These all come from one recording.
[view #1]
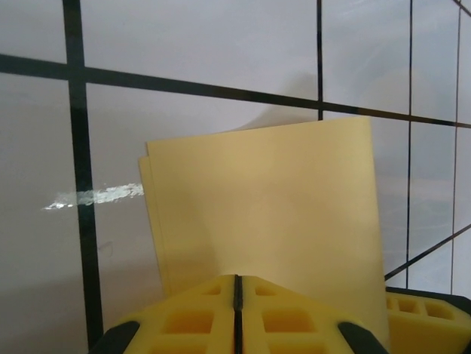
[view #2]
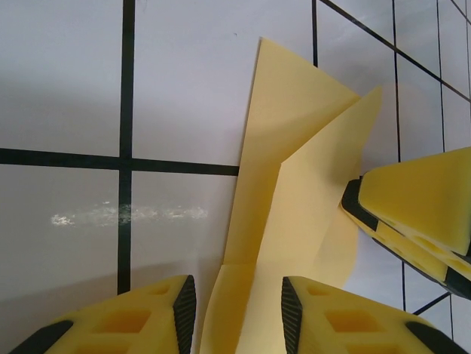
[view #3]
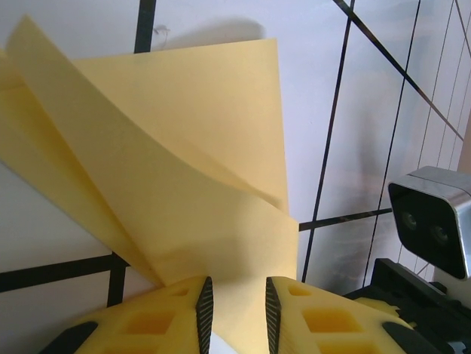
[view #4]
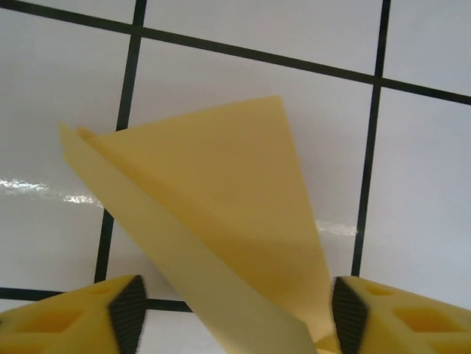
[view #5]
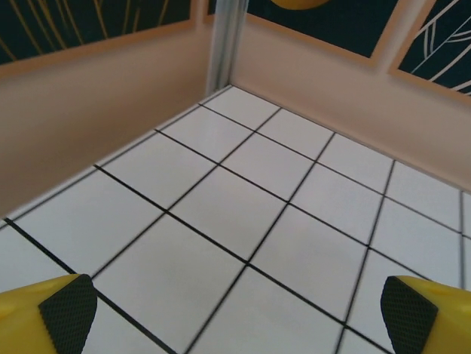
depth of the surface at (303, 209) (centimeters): 35
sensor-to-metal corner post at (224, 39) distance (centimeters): 51
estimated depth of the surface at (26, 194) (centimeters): 30
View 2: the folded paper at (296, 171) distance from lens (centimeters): 13
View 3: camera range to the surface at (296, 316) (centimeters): 7
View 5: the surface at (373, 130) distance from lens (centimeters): 49
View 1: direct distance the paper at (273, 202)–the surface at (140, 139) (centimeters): 5
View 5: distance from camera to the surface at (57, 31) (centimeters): 29
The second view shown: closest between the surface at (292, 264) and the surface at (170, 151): surface at (170, 151)
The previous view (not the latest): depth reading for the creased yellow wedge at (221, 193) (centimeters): 11
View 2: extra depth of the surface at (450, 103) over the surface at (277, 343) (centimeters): 17
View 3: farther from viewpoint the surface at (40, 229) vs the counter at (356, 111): counter at (356, 111)
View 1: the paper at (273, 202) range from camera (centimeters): 11
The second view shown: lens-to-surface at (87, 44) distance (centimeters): 9
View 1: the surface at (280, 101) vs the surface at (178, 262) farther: surface at (280, 101)
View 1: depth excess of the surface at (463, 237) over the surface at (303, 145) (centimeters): 17
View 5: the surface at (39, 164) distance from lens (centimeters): 31
